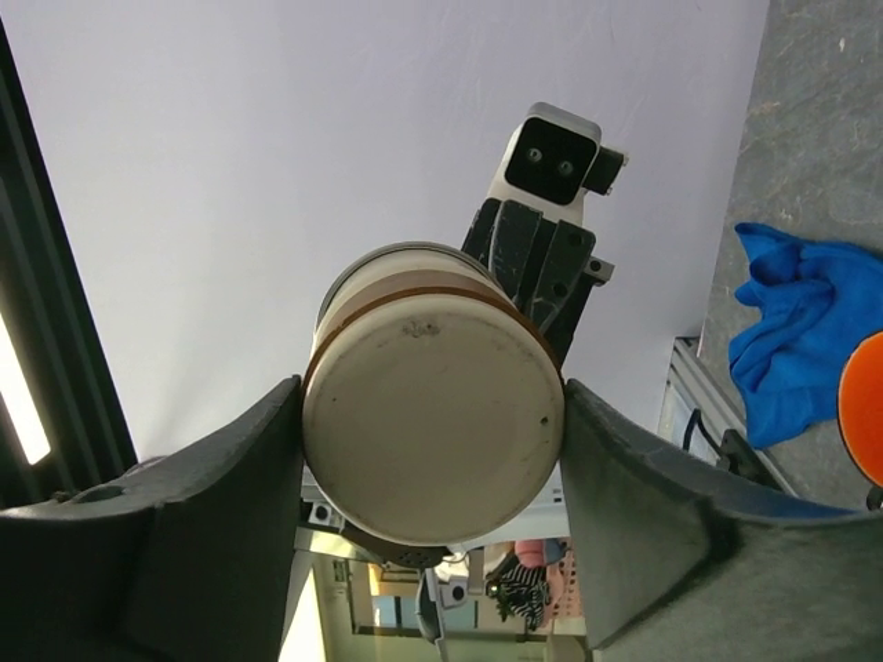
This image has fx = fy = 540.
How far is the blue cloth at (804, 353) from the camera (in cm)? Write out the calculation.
Real span ≈ 17.1 cm
Edge pixels: (801, 430), (810, 241)
Span in pixels = √((810 - 801)² + (430 - 241)²) = 189 px
Depth = focal length × real span / span in pixels = 540 × 17.1 / 189 = 48.9 cm
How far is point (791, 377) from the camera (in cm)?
49.1
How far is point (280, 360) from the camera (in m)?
0.870
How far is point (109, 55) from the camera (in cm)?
68.4
